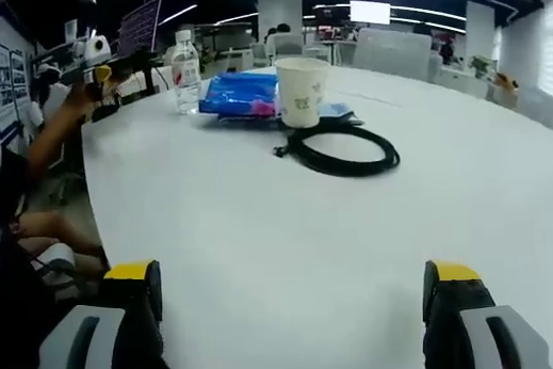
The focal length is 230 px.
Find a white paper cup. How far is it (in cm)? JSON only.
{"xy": [302, 75], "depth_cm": 25.2}
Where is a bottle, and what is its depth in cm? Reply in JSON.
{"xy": [185, 58], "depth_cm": 38.1}
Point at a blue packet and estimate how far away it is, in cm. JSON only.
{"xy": [236, 93], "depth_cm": 35.4}
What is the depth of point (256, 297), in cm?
12.1
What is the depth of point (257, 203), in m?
0.20
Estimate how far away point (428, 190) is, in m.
0.21
